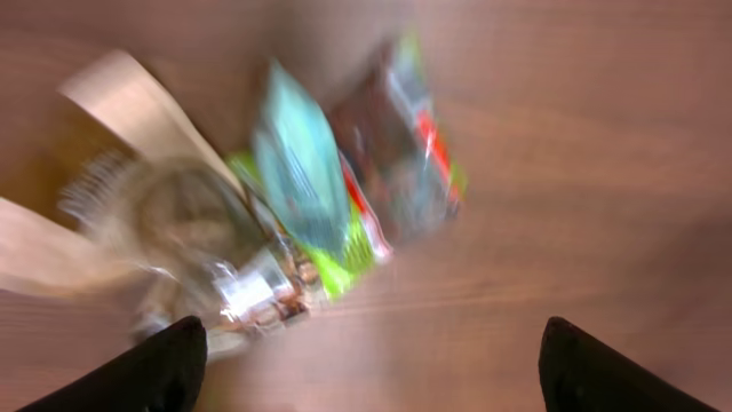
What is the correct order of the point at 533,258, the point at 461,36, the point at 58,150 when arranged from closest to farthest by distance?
1. the point at 58,150
2. the point at 461,36
3. the point at 533,258

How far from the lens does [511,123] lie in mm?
293

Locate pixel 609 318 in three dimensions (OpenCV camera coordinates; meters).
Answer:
(0.253, 0.116, 0.385)

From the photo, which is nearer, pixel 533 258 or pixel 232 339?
pixel 232 339

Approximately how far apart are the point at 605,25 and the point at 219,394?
1.537ft

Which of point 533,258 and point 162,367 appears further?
point 533,258

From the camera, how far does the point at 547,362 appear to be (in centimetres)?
8.3

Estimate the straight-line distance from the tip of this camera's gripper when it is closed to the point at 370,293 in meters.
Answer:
0.25

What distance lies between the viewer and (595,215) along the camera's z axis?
33.5 centimetres

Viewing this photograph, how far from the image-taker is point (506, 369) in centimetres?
39.8

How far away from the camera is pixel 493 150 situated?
300 millimetres

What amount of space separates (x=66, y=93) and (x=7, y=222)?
3.76 inches

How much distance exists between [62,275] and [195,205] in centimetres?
9.0

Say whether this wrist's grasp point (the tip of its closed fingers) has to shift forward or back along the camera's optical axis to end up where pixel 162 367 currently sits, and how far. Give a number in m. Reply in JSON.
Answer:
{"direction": "back", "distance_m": 0.018}

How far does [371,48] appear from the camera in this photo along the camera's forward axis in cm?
26.2

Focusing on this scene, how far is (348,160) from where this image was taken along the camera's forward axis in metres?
0.26

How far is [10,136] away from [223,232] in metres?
0.16

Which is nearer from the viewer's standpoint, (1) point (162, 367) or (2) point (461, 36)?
(1) point (162, 367)

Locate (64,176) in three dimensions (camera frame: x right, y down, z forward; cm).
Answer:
(-19.0, -1.9, 23.0)

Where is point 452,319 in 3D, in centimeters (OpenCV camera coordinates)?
(8.3, 11.0, 36.3)

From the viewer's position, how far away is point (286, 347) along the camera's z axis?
0.36 meters

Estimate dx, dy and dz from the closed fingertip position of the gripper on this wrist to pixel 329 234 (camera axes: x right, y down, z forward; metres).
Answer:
(-0.023, -0.017, 0.138)

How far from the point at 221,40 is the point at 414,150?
151 millimetres

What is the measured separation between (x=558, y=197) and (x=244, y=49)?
0.917 ft

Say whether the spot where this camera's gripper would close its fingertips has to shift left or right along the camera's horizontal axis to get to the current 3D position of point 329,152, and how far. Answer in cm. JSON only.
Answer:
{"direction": "left", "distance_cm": 2.1}

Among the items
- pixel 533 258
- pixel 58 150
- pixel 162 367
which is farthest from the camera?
pixel 533 258

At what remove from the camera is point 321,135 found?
215 mm
